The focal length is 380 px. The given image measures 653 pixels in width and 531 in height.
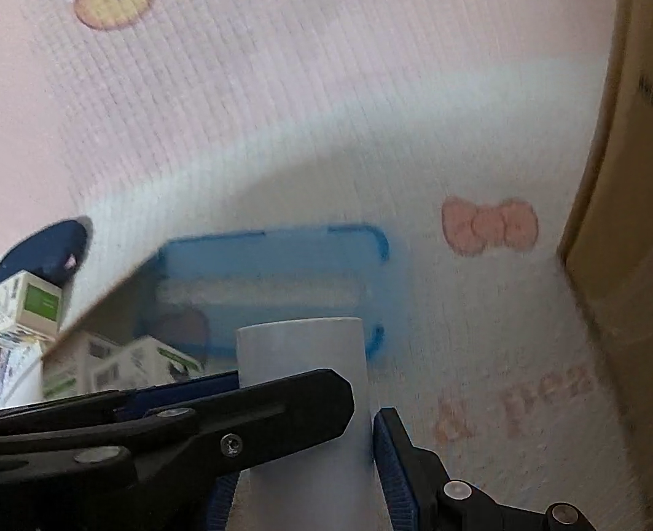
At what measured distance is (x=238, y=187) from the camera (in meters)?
0.231

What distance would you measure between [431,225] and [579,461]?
13.0 centimetres

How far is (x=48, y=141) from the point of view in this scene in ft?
0.788

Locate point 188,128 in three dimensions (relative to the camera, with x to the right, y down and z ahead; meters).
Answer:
(-0.103, -0.108, 0.264)

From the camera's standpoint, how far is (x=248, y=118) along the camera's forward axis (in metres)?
0.258

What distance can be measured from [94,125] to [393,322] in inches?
10.49

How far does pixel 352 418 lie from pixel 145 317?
158mm

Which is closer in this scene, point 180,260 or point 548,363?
point 548,363

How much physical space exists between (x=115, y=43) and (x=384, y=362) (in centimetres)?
28.7

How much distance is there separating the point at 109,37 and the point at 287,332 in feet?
0.890

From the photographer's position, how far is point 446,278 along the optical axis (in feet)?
0.552

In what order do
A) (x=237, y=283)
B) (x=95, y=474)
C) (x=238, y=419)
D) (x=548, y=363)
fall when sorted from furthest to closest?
(x=237, y=283), (x=548, y=363), (x=238, y=419), (x=95, y=474)

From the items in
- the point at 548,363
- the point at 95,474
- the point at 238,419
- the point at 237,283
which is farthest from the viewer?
the point at 237,283

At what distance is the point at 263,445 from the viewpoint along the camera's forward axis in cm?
7.6

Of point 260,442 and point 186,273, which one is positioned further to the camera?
point 186,273

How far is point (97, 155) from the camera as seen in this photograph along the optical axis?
258mm

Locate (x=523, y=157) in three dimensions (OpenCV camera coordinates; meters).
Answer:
(0.110, -0.064, 0.186)

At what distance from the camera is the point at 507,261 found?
16.4 centimetres

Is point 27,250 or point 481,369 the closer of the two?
point 481,369

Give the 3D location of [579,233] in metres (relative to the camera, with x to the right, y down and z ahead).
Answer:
(0.112, -0.018, 0.140)

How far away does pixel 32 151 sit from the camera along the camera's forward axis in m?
0.240

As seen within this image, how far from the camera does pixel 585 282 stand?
0.144 m

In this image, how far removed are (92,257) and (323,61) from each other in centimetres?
22.6
